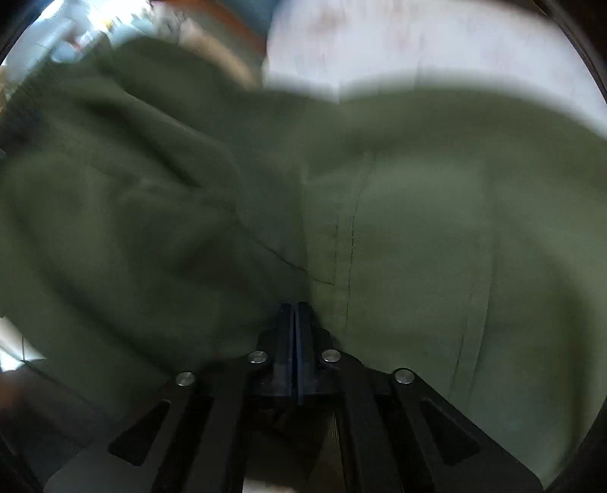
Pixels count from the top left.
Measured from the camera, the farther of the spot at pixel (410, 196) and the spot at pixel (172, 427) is the spot at pixel (410, 196).
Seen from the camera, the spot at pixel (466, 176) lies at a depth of 3.6 inches.
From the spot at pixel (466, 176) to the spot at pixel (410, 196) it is 1.4 inches.
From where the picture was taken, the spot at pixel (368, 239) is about 4.5 inches away.
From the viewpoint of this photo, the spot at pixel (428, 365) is 3.5 inches away.
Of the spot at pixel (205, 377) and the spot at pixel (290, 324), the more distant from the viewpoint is the spot at pixel (290, 324).
